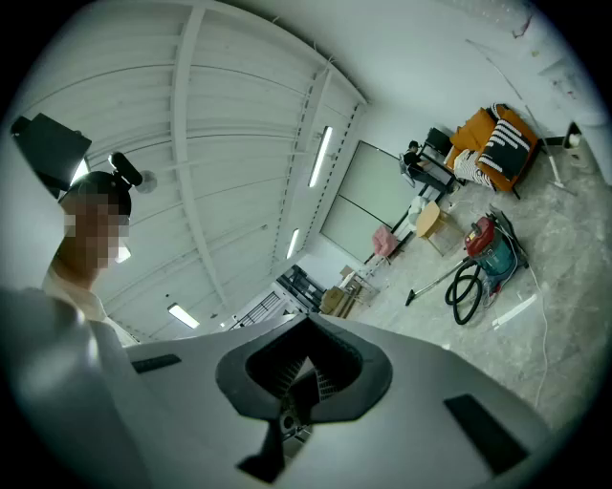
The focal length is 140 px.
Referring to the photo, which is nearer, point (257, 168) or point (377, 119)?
point (257, 168)

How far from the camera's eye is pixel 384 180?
11.367 feet

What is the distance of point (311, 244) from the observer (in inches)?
239.89

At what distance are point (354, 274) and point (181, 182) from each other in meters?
3.56

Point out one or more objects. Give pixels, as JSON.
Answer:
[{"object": "vacuum cleaner", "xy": [494, 244]}]

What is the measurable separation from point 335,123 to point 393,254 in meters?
3.78

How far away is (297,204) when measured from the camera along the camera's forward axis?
12.112ft

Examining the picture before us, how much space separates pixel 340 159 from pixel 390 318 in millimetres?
4048

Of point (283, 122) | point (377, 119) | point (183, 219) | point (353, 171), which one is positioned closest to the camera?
point (183, 219)

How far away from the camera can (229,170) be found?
5.398 feet

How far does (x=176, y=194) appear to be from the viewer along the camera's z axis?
1.25m

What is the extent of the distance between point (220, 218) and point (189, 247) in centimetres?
63.9

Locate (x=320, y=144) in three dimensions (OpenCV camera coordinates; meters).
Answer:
(0.271, -1.782, 2.239)

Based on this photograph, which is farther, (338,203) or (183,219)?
(338,203)

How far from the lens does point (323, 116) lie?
2228 mm

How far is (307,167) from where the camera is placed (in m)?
2.98

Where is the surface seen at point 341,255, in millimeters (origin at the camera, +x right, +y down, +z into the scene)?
(1389, 379, 5406)

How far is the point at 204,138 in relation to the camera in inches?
44.85
